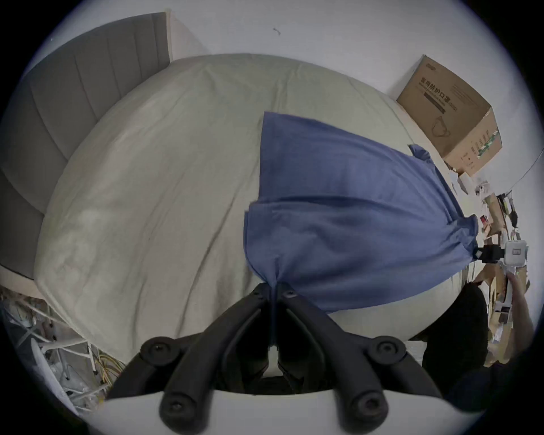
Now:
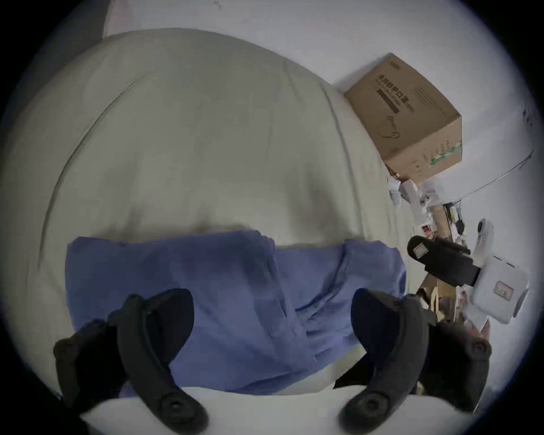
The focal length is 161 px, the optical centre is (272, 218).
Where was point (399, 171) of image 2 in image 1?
[455, 165]
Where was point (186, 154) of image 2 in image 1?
[357, 158]
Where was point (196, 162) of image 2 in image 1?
[364, 163]
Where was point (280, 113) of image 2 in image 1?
[379, 132]
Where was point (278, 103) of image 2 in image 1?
[374, 125]
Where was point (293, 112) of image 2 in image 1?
[383, 130]
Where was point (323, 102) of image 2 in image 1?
[391, 116]
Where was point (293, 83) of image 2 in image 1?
[370, 104]
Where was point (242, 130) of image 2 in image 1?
[371, 146]
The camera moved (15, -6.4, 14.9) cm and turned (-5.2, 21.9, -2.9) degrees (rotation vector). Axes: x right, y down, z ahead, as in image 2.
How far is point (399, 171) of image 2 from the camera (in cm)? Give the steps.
Same point in image 1: (455, 165)
Lens distortion: too large to triangulate
Depth by eye: about 68.7 cm
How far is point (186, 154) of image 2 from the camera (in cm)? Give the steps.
Same point in image 1: (357, 158)
Lens distortion: too large to triangulate
Depth by eye: about 14.6 cm
